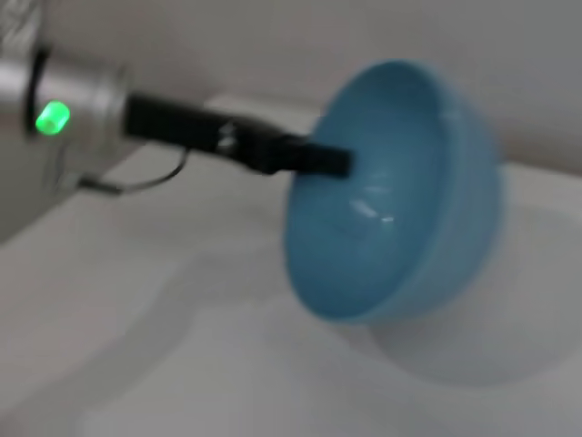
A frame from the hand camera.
depth from camera for point (324, 74)
Answer in cm. Just the number. 63.4
depth from camera for point (245, 309)
Answer in cm. Just the number. 44.3
depth from camera for point (201, 269)
Answer in cm. Just the number. 50.9
depth from camera for point (129, 269)
Answer in cm. Just the number. 55.3
depth from camera for point (216, 419)
Answer in cm. Just the number. 37.3
depth from camera for point (304, 322)
Answer in cm. Just the number. 41.2
What's the z-distance of point (146, 233) from the camera (cm)? Just the number. 59.3
